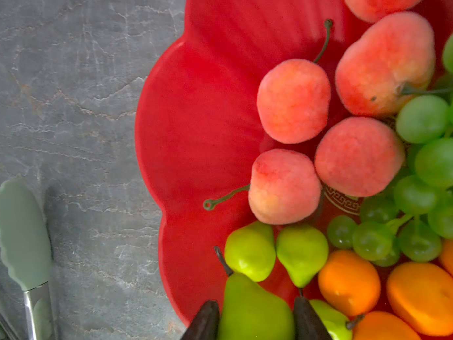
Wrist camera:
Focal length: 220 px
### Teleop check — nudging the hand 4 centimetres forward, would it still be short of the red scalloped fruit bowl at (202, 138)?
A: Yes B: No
A: Yes

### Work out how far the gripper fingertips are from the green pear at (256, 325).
1.9 centimetres

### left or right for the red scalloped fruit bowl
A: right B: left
B: left

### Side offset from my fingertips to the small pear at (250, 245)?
left: 0.4 centimetres

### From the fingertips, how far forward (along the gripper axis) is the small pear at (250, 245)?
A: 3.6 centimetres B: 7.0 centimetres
A: 3.6 centimetres

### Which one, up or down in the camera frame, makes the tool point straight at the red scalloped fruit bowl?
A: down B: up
B: up

